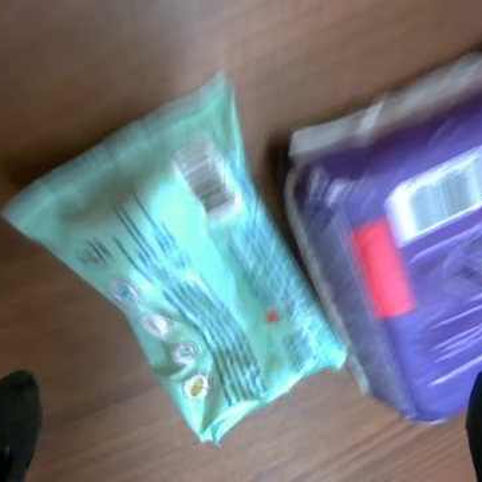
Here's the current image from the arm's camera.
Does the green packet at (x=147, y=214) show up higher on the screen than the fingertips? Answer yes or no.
Yes.
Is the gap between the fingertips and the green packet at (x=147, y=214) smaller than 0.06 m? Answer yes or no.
No.
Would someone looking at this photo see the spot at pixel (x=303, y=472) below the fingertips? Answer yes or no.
Yes.
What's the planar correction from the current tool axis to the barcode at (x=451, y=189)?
0.064 m right; 0.028 m up.
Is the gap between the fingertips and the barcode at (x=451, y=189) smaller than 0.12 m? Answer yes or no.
Yes.
